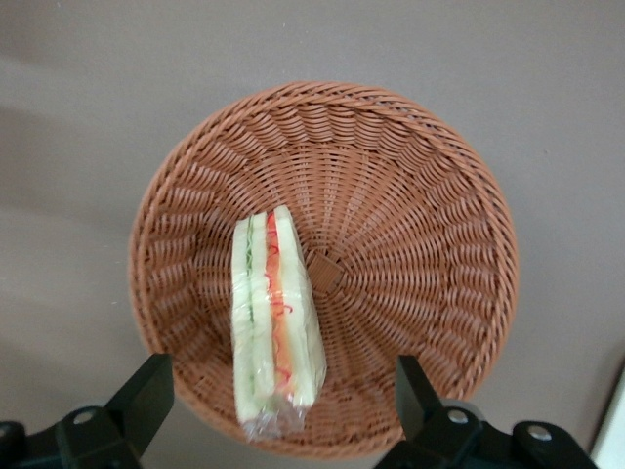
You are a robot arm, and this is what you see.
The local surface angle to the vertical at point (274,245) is 47 degrees.
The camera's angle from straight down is 9 degrees.
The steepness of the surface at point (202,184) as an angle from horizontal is 61 degrees.
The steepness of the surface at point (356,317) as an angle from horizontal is 6 degrees.
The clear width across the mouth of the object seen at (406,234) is 10.8 in.
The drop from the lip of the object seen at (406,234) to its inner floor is 1.7 in.
